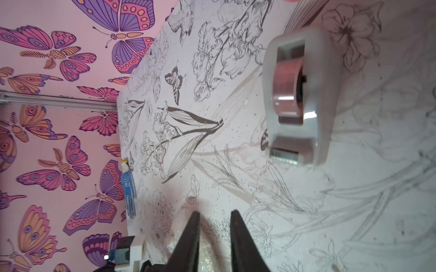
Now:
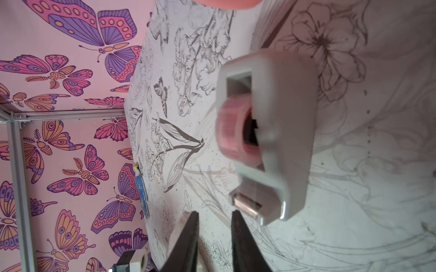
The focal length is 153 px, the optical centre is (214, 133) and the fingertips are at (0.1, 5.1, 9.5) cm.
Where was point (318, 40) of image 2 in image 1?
[343, 30]
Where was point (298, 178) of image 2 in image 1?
[325, 131]
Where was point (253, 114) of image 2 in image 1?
[304, 72]
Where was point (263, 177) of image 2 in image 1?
[298, 131]
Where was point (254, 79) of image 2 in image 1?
[307, 45]
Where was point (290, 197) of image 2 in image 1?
[321, 145]
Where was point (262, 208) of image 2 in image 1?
[299, 153]
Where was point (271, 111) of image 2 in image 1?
[320, 67]
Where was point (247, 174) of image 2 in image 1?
[282, 132]
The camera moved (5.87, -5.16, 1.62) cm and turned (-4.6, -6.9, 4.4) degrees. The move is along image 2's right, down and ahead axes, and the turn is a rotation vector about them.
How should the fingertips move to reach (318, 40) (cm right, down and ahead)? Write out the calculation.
Same point in image 1: (343, 30)
Lens distortion: small
Without the rotation = (343, 30) rotated by (4.6, 6.9, -4.4) degrees = (378, -16)
Shift in x = 378 − 318 = 60 px
Pixels from centre = 378 − 214 = 164 px
Depth = (focal length × move right − pixels from centre × move ahead) ÷ shift = (153 × 5.87 − 164 × 1.62) ÷ 60 = (898.11 − 265.68) ÷ 60 = 632.43 ÷ 60 = 10.5 cm
Right of the camera ≈ 7.1 cm
Down from the camera ≈ -6.0 cm
Offset = (right, down, depth) − fingertips = (7.1, -6.0, 10.5) − (0.1, 5.1, 9.5) = (7.0, -11.1, 1.0) cm
Between the fingers? no
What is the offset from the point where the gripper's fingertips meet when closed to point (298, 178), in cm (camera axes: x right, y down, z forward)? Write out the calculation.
Same point in image 1: (325, 131)
Lens distortion: small
Without the rotation = (325, 131) rotated by (4.6, 6.9, -4.4) degrees = (356, 108)
Shift in y = 108 − 178 = -70 px
Pixels from centre = 108 − 133 = -25 px
Depth = (focal length × move down − pixels from centre × move ahead) ÷ shift = (153 × (-5.16) − (-25) × 1.62) ÷ (-70) = (-789.48 − (-40.5)) ÷ (-70) = -748.98 ÷ (-70) = 10.7 cm
Right of the camera ≈ 5.9 cm
Down from the camera ≈ 2.9 cm
Offset = (right, down, depth) − fingertips = (5.9, 2.9, 10.7) − (0.1, 5.1, 9.5) = (5.8, -2.2, 1.2) cm
Between the fingers? no
